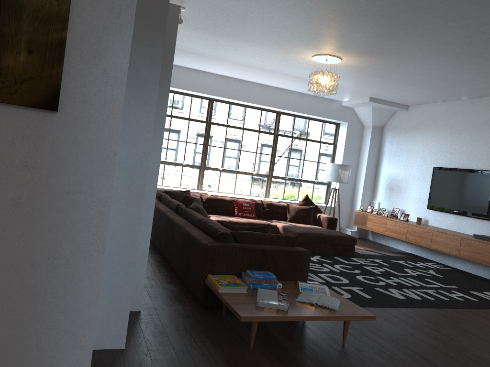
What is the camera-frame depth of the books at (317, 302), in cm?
334.6
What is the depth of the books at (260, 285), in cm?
360.4
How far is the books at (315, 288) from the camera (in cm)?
372.2
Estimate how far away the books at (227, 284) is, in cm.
343.0
